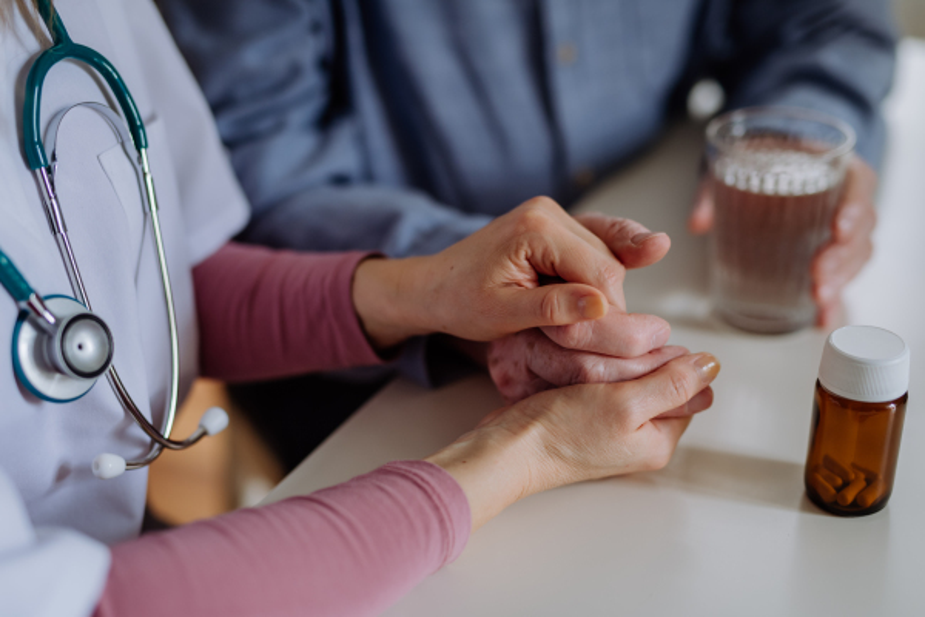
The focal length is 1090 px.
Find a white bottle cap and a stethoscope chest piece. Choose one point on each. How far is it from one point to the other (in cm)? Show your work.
White bottle cap: at (865, 364), depth ~ 45.6 cm
Stethoscope chest piece: at (60, 352), depth ~ 45.8 cm
Gap in the image plane ~ 33.7 cm
Depth gap = 45.8 - 45.6 = 0.2 cm
Total distance = sqrt(gap in the image plane**2 + depth gap**2) = sqrt(33.7**2 + 0.2**2) = 33.7 cm
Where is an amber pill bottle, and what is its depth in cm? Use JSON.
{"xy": [857, 420], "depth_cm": 47.3}
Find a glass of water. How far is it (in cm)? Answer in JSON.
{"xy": [773, 212], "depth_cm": 60.5}
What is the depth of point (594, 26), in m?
0.84
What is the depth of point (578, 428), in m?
0.51
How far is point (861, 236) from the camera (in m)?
0.65
